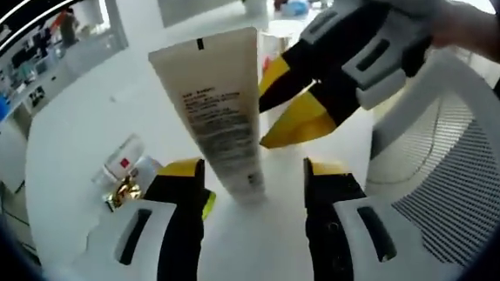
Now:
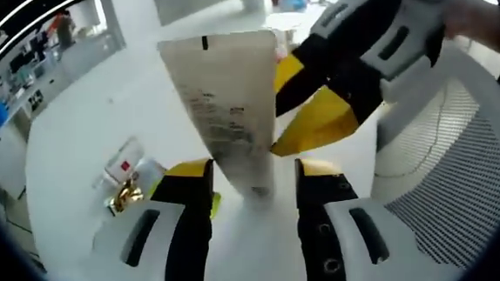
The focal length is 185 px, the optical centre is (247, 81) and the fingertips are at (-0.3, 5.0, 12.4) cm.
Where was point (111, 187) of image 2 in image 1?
[110, 183]
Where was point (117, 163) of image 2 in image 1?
[116, 160]
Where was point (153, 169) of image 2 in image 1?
[151, 166]
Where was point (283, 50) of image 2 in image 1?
[275, 55]
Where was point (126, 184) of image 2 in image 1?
[125, 181]
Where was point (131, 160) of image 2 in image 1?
[131, 157]
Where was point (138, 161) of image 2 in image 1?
[138, 158]
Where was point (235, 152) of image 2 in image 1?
[226, 152]
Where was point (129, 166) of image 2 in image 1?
[128, 163]
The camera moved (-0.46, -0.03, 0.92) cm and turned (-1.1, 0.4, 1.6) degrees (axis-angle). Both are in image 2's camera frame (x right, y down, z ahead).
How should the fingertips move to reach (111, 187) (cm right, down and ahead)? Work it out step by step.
In image 1: (110, 183)
Lens distortion: too large to triangulate
Depth ≈ 18.9 cm
Right of the camera ≈ -20.8 cm
Down from the camera ≈ 16.2 cm
Offset = (right, down, depth) − fingertips = (-20.8, 16.2, 18.9) − (-0.3, 5.0, 12.4) = (-20.5, 11.2, 6.5) cm
Between the fingers? no
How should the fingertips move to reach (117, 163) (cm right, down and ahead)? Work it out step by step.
In image 1: (116, 160)
Lens distortion: too large to triangulate
Depth ≈ 20.8 cm
Right of the camera ≈ -19.9 cm
Down from the camera ≈ 12.5 cm
Offset = (right, down, depth) − fingertips = (-19.9, 12.5, 20.8) − (-0.3, 5.0, 12.4) = (-19.6, 7.5, 8.4) cm
Between the fingers? no
